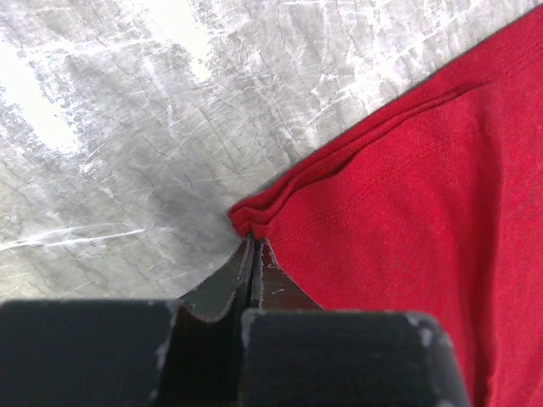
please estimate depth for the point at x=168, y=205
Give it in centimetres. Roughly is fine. 14 cm
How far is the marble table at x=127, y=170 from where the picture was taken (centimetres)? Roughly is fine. 13 cm
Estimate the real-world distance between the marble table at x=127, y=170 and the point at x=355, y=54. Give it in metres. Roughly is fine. 0.10 m
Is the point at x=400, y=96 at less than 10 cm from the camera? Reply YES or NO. NO
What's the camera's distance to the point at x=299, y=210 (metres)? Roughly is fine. 0.15 m
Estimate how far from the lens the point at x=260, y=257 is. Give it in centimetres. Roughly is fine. 12 cm
